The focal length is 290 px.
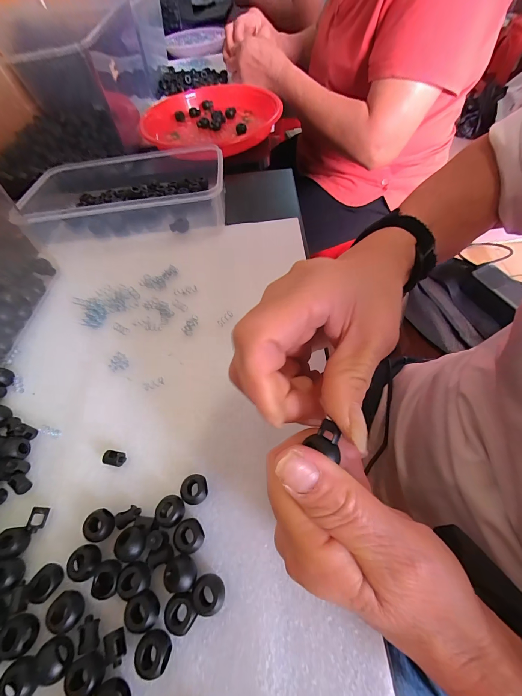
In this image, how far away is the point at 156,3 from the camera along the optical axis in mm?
719

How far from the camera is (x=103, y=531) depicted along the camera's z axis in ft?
0.589

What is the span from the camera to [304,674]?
0.480 feet

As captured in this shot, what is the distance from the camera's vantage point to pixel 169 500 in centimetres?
18.5

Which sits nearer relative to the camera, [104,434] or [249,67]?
[104,434]

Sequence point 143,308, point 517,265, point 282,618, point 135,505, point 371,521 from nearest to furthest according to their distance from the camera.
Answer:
1. point 371,521
2. point 282,618
3. point 135,505
4. point 143,308
5. point 517,265

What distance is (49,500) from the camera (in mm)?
200

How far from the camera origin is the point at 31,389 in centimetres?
24.9

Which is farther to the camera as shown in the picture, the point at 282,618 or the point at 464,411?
the point at 464,411

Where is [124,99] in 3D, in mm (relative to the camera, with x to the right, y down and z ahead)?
(-263, -477, 564)

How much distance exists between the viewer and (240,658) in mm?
150

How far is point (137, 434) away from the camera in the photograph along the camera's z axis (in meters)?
0.219

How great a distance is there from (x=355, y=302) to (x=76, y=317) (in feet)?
0.880

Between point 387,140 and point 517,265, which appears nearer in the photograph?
point 387,140

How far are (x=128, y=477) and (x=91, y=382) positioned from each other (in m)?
0.090

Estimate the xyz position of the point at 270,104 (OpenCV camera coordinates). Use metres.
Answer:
(0.017, -0.442, 0.532)

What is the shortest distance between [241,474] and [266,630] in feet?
0.259

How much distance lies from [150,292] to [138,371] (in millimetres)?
91

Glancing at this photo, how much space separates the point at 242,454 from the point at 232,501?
30 mm

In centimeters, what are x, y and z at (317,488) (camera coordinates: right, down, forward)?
(2.2, 5.4, 11.3)

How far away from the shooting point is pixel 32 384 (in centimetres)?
25.2

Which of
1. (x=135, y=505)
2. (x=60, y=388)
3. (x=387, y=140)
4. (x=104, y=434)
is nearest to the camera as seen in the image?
(x=135, y=505)

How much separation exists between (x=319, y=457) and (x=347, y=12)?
81.8cm
